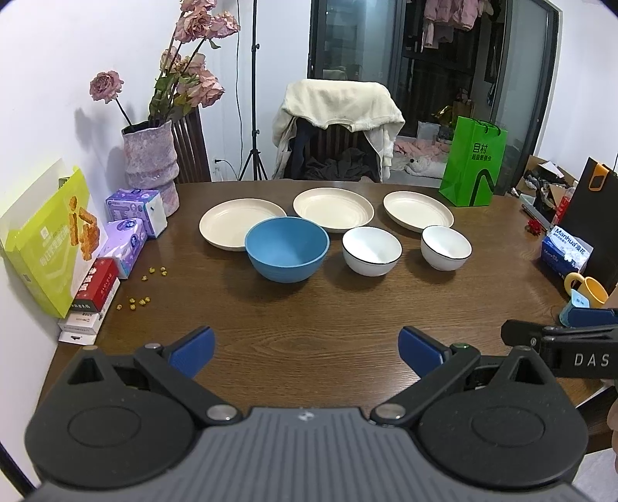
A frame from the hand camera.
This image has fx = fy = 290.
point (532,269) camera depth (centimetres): 61
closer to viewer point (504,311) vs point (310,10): point (504,311)
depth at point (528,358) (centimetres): 7
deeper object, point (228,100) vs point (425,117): point (425,117)
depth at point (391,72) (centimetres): 181
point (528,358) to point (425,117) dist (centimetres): 441
